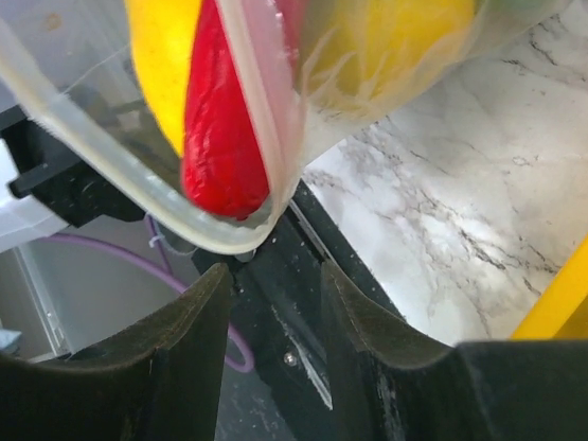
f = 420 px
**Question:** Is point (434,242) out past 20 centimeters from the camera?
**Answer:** Yes.

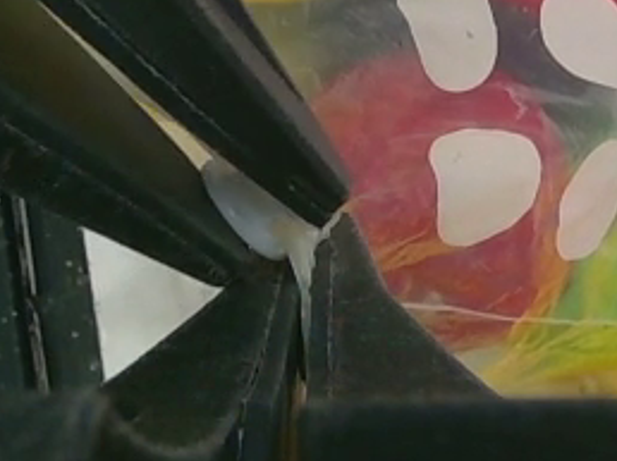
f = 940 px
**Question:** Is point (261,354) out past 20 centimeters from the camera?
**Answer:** No.

